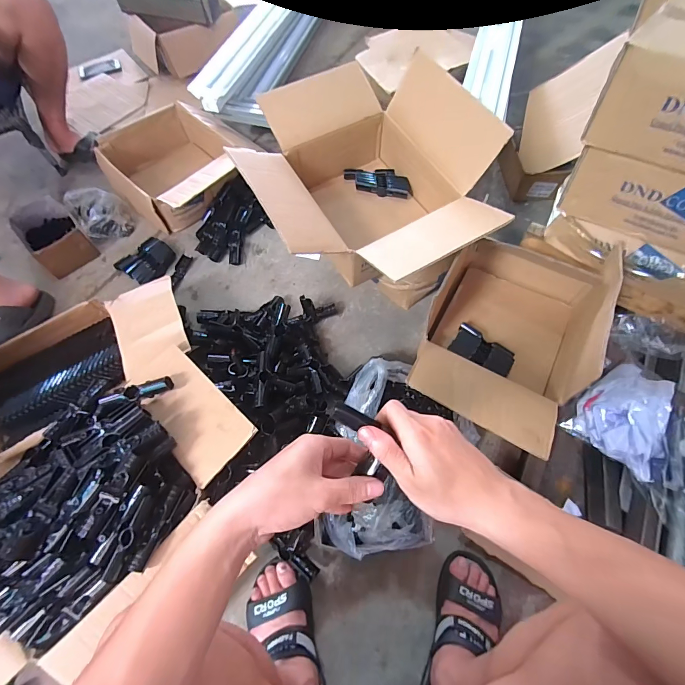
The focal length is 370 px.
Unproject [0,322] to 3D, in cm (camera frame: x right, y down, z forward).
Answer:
(-77.4, -4.5, 82.6)

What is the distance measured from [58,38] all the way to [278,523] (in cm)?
128.4

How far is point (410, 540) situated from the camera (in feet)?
2.09

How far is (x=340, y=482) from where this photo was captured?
0.33 metres

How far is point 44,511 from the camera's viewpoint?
0.54m

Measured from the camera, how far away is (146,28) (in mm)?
1342

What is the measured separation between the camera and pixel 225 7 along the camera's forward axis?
53.13 inches

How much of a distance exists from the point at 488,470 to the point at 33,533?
25.10 inches

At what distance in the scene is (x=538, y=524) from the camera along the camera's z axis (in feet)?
0.95

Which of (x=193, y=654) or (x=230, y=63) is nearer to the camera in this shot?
(x=193, y=654)

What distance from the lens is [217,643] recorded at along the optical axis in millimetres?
338

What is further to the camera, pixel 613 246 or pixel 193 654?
pixel 613 246

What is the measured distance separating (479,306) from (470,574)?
0.56 metres

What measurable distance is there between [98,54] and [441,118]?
154.4 centimetres

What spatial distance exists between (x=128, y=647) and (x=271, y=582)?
465mm

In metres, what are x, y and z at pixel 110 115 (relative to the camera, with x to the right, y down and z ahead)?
(-0.838, -0.822, 1.322)

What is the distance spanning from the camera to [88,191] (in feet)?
3.71

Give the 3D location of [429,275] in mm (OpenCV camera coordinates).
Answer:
(200, -155, 840)

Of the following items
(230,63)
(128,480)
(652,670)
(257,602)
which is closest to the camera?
(652,670)

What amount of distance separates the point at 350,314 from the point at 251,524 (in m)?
0.68

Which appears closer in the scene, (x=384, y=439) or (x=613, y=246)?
(x=384, y=439)

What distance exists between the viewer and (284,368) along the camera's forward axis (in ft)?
2.63

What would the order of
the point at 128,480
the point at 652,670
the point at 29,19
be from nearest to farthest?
1. the point at 652,670
2. the point at 128,480
3. the point at 29,19
